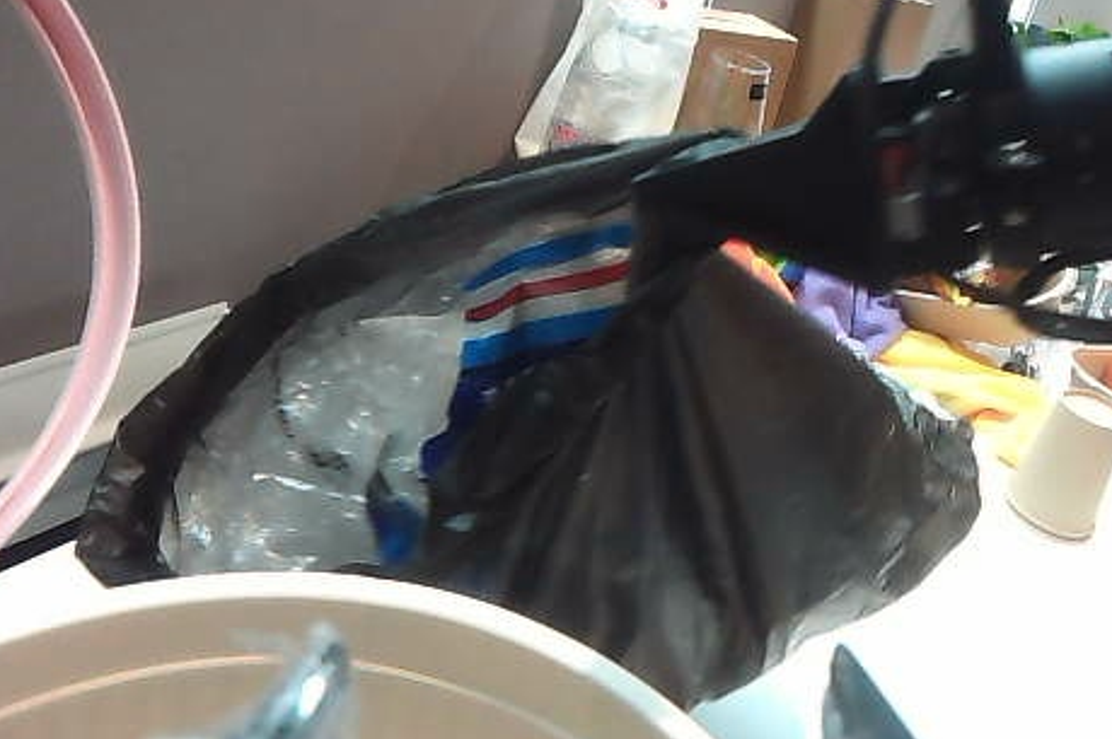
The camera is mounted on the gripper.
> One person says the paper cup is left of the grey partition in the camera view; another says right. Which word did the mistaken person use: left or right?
Left
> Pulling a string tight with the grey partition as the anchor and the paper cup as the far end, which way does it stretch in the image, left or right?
Right
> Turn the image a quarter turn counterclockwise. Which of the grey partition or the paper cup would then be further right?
The paper cup
